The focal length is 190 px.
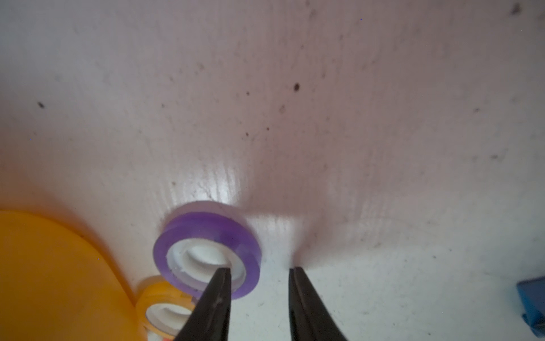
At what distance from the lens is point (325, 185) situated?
77mm

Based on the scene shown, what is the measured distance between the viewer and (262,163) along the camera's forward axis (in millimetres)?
74

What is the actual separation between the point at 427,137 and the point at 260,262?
0.084 metres

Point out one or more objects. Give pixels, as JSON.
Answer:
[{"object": "purple see-through tape roll", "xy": [206, 236]}]

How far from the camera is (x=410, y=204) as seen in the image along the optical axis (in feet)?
0.252

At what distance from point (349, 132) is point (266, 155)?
0.030 meters

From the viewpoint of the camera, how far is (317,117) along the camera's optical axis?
64 millimetres

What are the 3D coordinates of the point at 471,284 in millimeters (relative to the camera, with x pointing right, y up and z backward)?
(103, -53, -95)

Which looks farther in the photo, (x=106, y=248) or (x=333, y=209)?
(x=106, y=248)

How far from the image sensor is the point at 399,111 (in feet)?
0.200

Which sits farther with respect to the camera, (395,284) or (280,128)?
(395,284)

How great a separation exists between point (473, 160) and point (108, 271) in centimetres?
17.4

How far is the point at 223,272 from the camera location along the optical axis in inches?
3.45

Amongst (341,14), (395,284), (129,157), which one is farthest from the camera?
(395,284)

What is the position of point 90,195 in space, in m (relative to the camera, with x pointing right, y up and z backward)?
(-0.083, -0.011, -0.090)

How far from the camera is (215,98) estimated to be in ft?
0.211

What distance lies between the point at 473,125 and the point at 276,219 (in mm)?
75

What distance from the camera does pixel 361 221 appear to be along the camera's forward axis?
8.3 centimetres
